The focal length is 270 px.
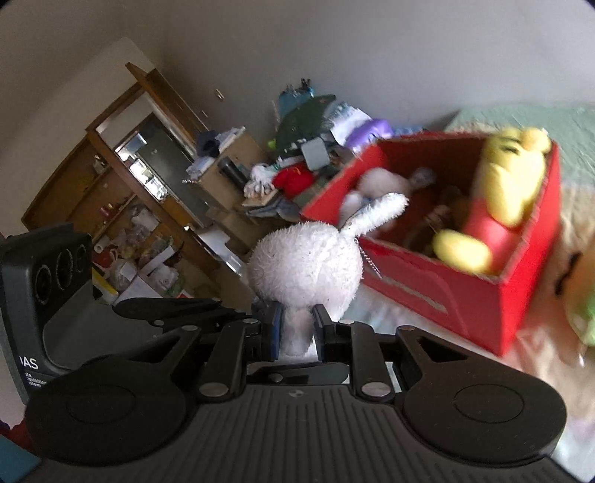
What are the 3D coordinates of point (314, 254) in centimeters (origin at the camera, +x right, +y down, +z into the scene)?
(0.8, 0.7, 13.6)

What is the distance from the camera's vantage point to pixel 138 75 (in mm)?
1417

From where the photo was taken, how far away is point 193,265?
2.430m

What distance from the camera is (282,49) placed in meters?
0.882

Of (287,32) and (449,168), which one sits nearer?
(449,168)

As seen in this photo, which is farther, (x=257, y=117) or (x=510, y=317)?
(x=257, y=117)

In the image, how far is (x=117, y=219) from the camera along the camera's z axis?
2146 millimetres

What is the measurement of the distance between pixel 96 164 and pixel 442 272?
2.743 metres

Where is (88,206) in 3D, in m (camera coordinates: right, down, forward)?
(-1.990, -0.323, 2.041)

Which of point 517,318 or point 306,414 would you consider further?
point 517,318

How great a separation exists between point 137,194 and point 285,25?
6.475ft

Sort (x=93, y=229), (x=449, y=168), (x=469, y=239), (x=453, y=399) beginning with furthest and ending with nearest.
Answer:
(x=93, y=229) → (x=449, y=168) → (x=469, y=239) → (x=453, y=399)

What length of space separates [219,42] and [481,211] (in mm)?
1418

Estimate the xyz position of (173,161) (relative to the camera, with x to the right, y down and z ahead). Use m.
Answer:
(-1.746, -1.096, 3.477)

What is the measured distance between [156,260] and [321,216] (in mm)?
2092

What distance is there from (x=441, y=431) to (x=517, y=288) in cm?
18.6

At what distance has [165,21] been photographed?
114.0 centimetres

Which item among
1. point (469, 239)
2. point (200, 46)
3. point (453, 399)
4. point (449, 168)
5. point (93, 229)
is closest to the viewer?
point (453, 399)

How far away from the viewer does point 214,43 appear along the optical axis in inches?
43.66

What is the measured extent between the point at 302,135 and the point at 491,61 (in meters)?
0.572

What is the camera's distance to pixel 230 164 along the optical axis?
1.055 metres

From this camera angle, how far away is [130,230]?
2.186 metres

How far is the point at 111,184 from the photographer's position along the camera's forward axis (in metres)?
2.079
